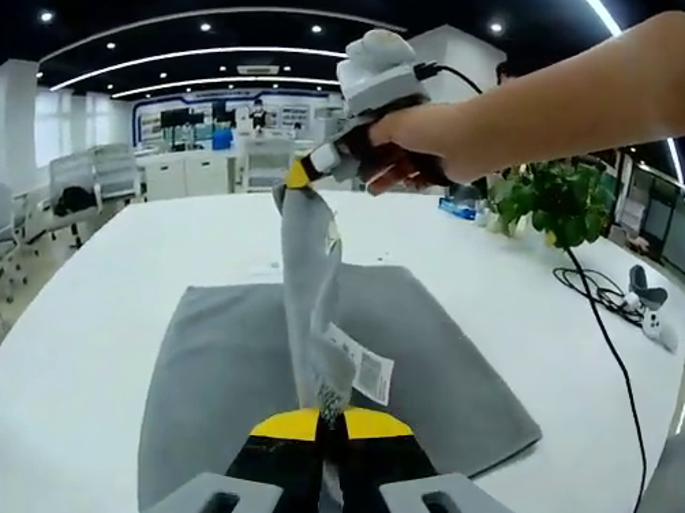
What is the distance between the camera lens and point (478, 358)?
317mm

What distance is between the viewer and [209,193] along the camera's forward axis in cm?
237.9

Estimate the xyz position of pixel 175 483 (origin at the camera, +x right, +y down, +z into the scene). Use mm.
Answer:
(-132, 172, 143)

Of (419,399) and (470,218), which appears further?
(470,218)

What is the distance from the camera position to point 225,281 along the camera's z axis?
428 millimetres

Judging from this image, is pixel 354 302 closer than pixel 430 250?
Yes

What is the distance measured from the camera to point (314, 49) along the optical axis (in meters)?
4.256

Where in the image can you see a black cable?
(614, 352)

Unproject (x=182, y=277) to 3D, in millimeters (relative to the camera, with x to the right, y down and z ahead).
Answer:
(-264, 31, 426)

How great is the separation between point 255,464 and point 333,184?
283.8cm

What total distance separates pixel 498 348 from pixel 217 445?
35.2 centimetres

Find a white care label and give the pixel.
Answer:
[360,362]

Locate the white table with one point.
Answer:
(67, 355)

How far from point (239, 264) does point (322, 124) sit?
3.471m

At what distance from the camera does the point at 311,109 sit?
18.615ft

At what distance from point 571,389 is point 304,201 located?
401 millimetres

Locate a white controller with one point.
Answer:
[650,302]

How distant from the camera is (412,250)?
616 mm

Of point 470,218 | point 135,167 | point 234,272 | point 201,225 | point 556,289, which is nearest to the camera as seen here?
point 234,272

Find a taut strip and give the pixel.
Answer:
(307,292)

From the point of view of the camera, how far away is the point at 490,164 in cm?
18.5

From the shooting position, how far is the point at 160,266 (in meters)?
0.450

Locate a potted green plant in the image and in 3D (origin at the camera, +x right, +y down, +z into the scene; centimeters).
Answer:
(550, 203), at (54.6, -15.0, 61.2)
